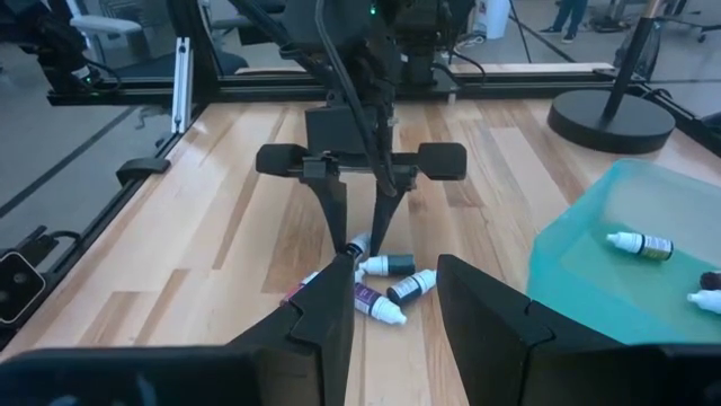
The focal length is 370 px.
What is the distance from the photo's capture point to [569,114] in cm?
50.4

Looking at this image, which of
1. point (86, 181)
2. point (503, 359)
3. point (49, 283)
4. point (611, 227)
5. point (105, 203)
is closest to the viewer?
point (503, 359)

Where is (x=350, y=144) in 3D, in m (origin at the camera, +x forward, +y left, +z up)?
(0.270, 0.008, 0.044)

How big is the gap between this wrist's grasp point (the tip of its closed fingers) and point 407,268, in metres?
0.207

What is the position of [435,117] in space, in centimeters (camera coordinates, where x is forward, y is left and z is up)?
(56.6, -11.4, 13.4)

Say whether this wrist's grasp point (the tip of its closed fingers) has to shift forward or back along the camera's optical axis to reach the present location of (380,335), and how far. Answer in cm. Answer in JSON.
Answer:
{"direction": "forward", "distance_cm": 16.8}

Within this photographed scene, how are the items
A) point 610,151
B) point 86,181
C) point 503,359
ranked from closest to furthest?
point 503,359 → point 610,151 → point 86,181

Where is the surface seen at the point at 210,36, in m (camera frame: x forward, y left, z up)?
(0.594, 0.247, 0.275)

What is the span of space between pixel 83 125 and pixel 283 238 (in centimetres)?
278.3

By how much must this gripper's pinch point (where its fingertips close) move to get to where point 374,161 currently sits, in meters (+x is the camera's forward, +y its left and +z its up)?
(0.165, 0.001, 0.051)

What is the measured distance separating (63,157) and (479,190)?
2.521 m

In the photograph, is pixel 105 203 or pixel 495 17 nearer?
pixel 105 203

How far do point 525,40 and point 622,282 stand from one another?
12.346 feet

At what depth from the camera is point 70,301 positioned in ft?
1.012

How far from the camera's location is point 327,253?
0.347m

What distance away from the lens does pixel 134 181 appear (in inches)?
17.66

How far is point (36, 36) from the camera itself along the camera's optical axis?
0.565 metres

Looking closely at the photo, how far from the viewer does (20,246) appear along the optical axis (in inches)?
11.67

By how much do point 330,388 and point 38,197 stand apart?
2357 mm

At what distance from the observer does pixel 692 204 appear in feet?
1.049

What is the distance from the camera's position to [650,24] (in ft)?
1.438

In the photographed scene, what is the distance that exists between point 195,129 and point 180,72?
89 millimetres

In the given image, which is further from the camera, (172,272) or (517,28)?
(517,28)

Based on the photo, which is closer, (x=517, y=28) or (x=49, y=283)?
(x=49, y=283)

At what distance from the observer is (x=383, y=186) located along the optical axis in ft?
0.948

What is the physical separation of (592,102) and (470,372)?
58.2cm

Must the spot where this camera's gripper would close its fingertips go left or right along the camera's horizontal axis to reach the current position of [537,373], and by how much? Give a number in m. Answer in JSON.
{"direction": "right", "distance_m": 0.017}
